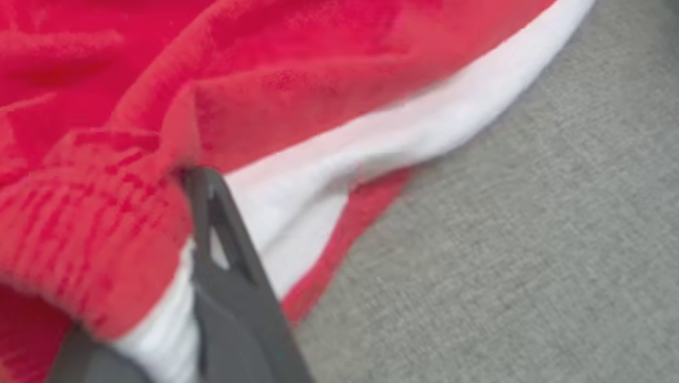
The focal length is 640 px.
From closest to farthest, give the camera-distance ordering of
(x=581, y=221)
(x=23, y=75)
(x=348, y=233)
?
(x=23, y=75), (x=348, y=233), (x=581, y=221)

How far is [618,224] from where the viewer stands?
18.8 cm

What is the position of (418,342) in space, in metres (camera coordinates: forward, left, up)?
(0.147, -0.016, -0.032)

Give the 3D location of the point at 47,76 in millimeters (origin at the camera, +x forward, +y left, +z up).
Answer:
(136, 67, 26)

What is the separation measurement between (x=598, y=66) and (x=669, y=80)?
2.7 centimetres

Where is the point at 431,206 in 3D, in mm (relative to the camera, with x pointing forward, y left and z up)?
(169, -22, -4)

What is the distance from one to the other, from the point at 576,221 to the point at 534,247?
0.017 meters

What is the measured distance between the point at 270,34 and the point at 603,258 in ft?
0.333

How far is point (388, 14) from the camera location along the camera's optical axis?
18.8cm

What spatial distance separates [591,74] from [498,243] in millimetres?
82

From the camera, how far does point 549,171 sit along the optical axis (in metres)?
0.189

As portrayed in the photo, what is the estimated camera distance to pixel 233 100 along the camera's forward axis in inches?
5.33

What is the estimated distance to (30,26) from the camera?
14.1 cm

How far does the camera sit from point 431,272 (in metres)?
0.158

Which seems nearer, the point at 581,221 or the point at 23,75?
the point at 23,75

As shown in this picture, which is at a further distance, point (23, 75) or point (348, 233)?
point (348, 233)

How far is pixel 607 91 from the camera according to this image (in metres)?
0.218

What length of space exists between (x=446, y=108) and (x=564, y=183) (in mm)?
38

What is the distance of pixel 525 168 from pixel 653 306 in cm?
4.4

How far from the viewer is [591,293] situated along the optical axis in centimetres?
17.2

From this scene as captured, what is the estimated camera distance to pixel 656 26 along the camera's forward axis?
248 mm

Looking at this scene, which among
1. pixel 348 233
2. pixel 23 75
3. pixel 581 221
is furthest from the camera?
pixel 581 221

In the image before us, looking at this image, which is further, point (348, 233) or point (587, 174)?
point (587, 174)
